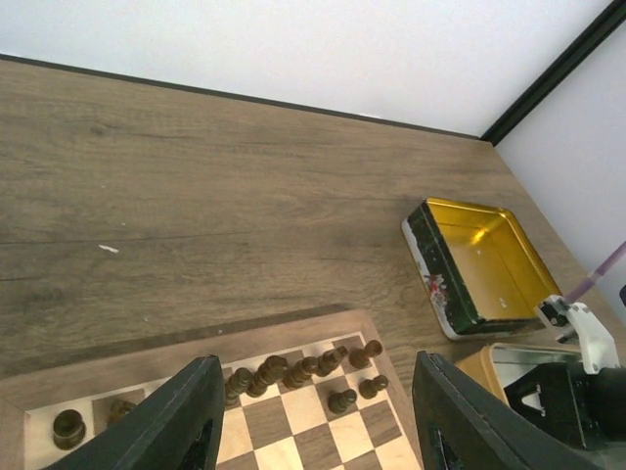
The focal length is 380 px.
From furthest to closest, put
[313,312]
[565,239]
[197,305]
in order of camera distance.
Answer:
[565,239] → [313,312] → [197,305]

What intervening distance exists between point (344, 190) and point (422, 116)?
1.106 feet

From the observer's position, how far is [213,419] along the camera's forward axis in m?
0.087

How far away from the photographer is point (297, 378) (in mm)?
281

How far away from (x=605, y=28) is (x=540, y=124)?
0.182 m

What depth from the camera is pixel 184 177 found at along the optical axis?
40.6cm

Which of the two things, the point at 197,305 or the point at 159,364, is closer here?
the point at 159,364

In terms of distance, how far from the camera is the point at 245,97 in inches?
22.32

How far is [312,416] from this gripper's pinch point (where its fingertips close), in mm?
220

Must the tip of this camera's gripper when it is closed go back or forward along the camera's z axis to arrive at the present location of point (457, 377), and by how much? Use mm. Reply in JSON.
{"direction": "back", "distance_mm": 20}

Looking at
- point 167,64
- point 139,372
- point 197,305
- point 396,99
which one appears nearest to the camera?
point 139,372

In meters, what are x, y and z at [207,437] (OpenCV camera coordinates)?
(-0.024, 0.043, 0.083)

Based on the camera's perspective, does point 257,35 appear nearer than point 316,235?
No

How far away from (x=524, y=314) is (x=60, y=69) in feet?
2.139

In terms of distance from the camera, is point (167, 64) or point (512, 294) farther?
point (512, 294)

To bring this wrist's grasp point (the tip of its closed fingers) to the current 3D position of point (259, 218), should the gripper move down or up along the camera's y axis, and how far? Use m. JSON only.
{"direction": "up", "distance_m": 0.056}

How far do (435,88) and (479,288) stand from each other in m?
0.387

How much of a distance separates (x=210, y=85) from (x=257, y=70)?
70 millimetres

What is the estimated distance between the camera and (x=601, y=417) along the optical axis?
11.84 inches

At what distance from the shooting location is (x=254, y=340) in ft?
1.009

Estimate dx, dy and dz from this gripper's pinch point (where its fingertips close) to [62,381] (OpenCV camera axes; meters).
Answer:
(-0.160, 0.055, 0.142)

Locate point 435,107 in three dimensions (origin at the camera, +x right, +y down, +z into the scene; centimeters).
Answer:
(22.9, -25.3, 73.7)

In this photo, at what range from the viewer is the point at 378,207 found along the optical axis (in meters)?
0.519

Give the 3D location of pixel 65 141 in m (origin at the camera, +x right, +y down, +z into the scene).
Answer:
(-0.245, -0.094, 0.369)

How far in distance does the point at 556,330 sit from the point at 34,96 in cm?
55.8

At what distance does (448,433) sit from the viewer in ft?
0.238

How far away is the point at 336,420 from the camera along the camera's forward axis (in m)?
0.297
